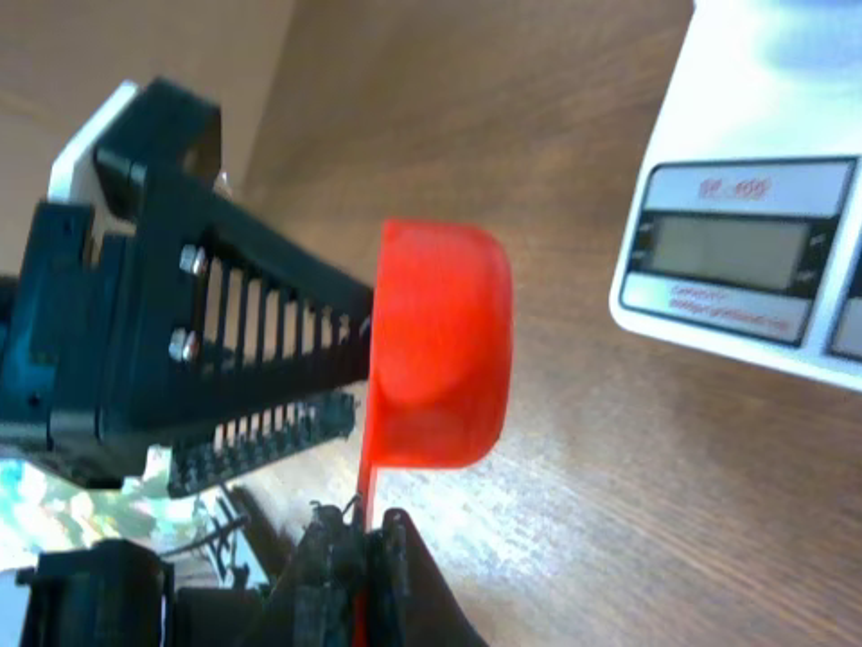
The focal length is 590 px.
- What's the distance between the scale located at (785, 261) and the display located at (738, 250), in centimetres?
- 1.5cm
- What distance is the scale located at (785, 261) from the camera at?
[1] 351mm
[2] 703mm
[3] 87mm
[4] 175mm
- [4] 175mm
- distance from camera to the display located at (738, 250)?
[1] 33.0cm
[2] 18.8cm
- [2] 18.8cm
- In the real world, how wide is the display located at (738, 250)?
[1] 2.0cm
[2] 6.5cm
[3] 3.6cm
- [1] 2.0cm
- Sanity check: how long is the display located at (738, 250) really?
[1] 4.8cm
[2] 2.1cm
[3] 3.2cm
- [1] 4.8cm
